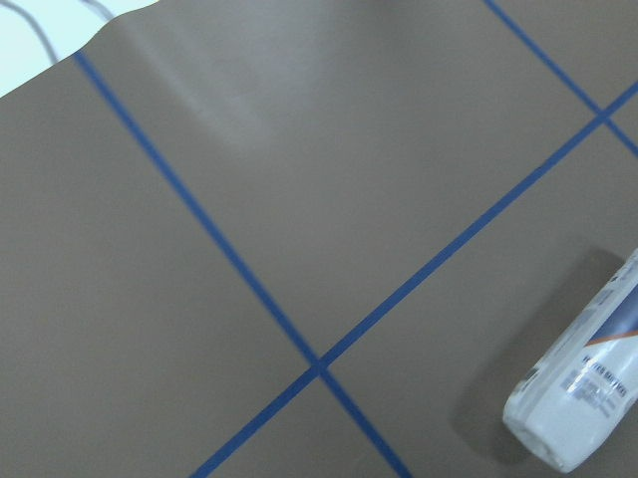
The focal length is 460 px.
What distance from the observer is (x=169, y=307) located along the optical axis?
425 mm

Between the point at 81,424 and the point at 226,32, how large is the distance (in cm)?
40.8

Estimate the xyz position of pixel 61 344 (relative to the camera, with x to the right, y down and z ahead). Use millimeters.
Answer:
(-229, 92, 410)

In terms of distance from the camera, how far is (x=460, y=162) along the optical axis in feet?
1.581

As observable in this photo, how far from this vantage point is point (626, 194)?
48.8cm

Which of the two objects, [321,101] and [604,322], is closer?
[604,322]

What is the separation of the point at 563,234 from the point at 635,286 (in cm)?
8.7

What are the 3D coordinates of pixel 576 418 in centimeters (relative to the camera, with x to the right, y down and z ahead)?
(20.6, 14.3, 36.9)

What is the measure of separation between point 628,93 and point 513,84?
135 mm

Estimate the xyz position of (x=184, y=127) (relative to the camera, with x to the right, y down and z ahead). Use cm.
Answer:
(-13.5, -11.4, 46.7)

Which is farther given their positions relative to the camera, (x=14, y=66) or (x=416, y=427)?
(x=14, y=66)

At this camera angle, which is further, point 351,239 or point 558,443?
point 351,239

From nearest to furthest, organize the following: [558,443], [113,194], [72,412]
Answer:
[558,443] < [72,412] < [113,194]

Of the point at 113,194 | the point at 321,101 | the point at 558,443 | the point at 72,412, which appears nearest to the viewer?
the point at 558,443

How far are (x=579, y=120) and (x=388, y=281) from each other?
0.283m

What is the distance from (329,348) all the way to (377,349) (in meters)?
0.045

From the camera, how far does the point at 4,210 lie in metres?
0.433

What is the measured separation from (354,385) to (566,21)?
47.7cm

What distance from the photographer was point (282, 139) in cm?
47.2

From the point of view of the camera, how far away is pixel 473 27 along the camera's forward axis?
1.712 ft

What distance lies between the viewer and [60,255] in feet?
1.403

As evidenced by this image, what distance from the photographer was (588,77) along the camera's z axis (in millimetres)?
519

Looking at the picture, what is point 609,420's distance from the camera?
1.218 ft
